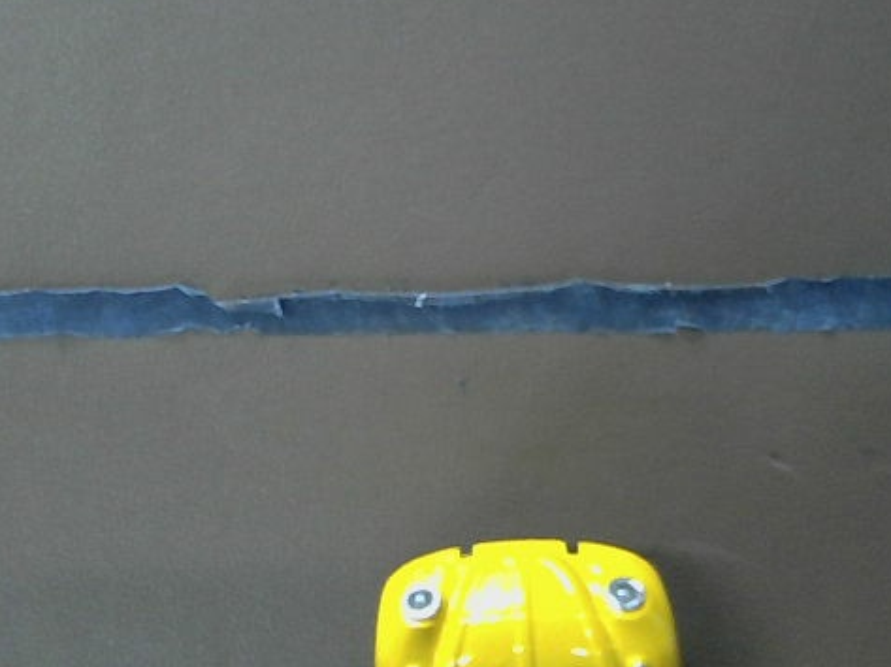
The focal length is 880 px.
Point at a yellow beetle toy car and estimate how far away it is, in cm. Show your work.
Position in the image: (505, 617)
Edges: (377, 618), (673, 618)
Size in pixels = 673 − 377 = 296 px
Physical size ≈ 4.4 cm
Distance from the camera = focal length × physical size ÷ size in pixels = 880 × 4.4 ÷ 296 = 13.1 cm
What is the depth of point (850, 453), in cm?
15.8
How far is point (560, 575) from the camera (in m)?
0.129
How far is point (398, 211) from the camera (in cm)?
16.1
